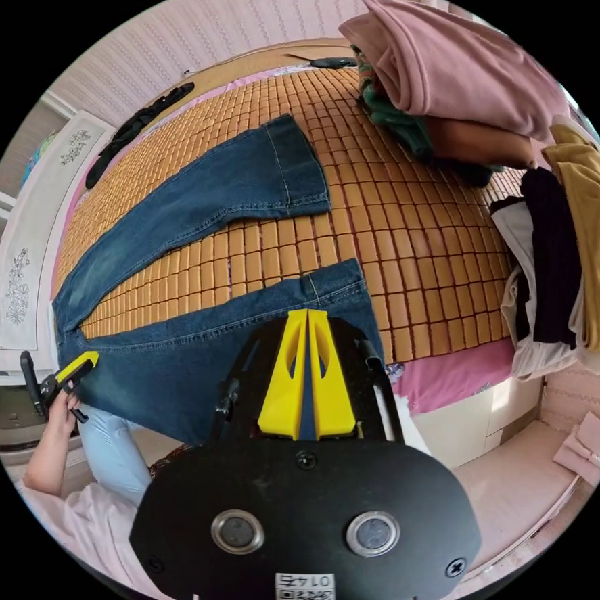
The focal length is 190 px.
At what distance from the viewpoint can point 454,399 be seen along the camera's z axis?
0.182 metres

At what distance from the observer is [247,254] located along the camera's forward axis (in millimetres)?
238

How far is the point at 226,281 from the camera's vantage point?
236 mm

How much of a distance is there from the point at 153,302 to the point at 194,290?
9.7 centimetres

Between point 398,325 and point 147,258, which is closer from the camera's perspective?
point 398,325

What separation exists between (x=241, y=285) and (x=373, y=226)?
179mm

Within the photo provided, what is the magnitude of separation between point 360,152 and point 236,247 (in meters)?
0.236

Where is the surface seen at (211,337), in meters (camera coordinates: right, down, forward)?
(-0.114, 0.046, 0.224)

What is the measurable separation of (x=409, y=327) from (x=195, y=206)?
349 mm

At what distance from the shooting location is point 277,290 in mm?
216

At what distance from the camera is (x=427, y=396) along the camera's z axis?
17.9 centimetres

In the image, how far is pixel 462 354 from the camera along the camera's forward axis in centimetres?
17.3

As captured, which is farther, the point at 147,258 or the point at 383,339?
the point at 147,258

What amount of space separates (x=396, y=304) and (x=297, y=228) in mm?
150

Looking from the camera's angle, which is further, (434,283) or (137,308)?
(137,308)

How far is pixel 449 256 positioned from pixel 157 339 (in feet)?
1.412

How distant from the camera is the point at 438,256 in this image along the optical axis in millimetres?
195

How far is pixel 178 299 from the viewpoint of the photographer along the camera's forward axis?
0.817 ft

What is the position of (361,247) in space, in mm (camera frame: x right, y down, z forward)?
(72, -63, 211)

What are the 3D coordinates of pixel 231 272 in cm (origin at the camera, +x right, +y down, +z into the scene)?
(-9.0, -3.7, 23.7)

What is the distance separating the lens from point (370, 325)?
0.193 m
